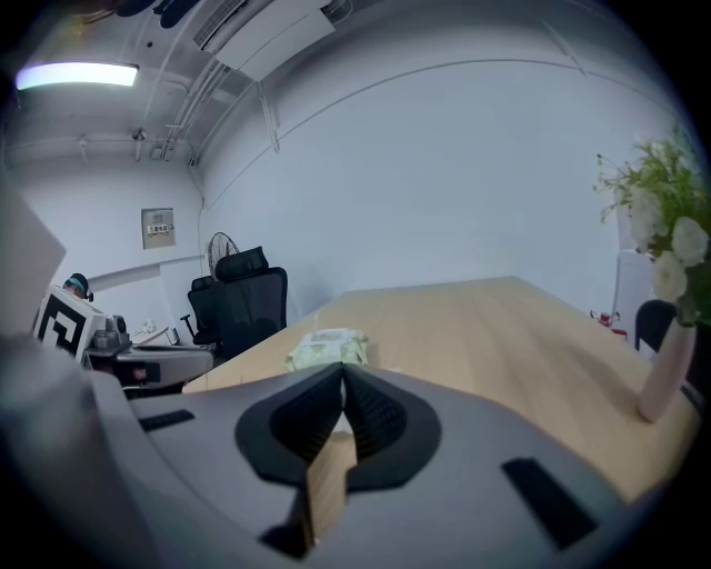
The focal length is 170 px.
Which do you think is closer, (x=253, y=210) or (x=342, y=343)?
(x=342, y=343)

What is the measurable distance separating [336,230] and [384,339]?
0.839 m

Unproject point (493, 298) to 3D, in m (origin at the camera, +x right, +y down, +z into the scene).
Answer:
(0.507, 0.054, 0.486)

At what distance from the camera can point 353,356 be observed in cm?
30.9

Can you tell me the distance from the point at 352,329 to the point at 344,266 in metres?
0.642

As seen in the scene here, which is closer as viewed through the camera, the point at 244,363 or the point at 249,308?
the point at 244,363

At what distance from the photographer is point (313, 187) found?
1074mm

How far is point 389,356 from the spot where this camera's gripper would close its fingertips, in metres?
0.280

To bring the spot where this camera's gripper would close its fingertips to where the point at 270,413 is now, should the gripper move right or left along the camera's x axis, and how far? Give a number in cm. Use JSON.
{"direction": "left", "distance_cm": 2.7}

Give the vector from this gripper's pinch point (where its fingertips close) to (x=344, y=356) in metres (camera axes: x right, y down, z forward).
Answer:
(-0.004, 0.086, 0.198)

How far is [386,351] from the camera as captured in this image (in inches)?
14.49

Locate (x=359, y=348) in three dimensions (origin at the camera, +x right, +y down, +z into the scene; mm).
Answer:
(18, 133, 328)

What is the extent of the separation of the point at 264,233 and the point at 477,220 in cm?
157.1

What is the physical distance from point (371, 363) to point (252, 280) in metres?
0.863

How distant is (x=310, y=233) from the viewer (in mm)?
1170

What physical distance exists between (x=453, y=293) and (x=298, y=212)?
114.1cm

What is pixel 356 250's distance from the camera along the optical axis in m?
1.044

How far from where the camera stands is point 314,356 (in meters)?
0.311

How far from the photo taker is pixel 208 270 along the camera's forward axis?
6.451 feet

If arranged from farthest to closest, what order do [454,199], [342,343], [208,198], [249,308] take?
[208,198] > [249,308] > [454,199] > [342,343]

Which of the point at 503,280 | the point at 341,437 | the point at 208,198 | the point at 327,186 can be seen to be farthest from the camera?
the point at 208,198

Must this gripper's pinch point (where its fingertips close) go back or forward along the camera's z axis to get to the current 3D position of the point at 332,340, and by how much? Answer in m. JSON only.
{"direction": "forward", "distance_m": 0.230}

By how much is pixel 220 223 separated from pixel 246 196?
66.7cm

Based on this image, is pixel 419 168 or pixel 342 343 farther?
pixel 419 168

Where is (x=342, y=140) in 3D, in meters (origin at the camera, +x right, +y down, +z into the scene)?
(-0.051, -0.937, 0.906)

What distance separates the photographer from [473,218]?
71.0 cm

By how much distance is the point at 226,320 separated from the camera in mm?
849
